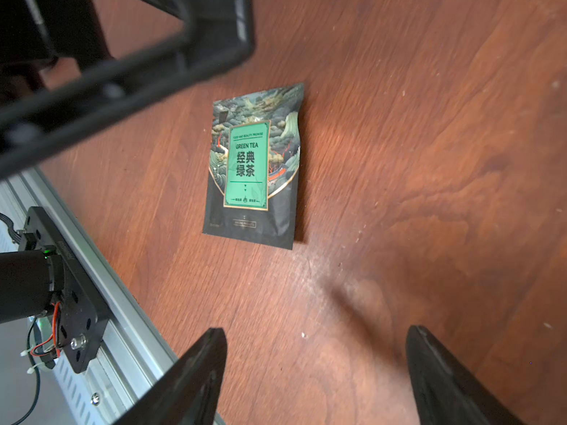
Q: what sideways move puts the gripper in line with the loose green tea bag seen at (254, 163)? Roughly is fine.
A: Something like 41 mm left.
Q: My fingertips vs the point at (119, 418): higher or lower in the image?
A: The fingertips are higher in the image.
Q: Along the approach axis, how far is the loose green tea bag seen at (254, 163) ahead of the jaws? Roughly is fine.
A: Approximately 84 mm.
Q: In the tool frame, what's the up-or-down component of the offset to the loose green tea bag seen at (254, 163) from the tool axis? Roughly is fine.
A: A correction of 41 mm up.
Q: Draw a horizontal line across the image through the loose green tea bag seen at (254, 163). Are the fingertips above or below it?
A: In the image, the fingertips are below the loose green tea bag seen at (254, 163).
